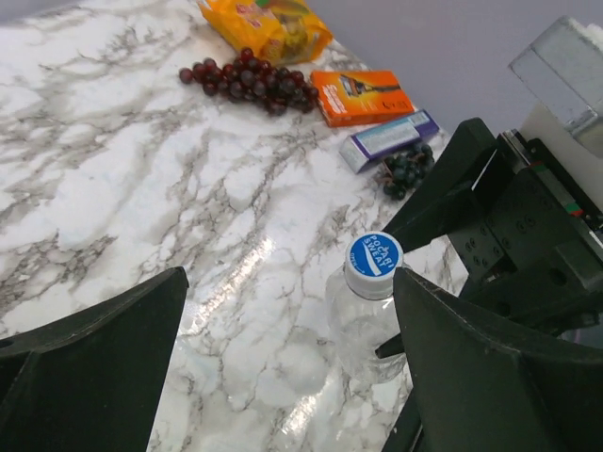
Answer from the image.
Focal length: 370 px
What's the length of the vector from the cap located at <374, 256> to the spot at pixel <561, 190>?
8.8 centimeters

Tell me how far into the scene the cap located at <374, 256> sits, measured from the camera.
18.9 centimeters

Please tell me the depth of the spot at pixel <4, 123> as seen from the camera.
42.1 centimeters

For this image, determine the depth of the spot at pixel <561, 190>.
16.2 centimeters

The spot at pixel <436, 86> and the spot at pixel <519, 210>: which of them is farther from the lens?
the spot at pixel <436, 86>

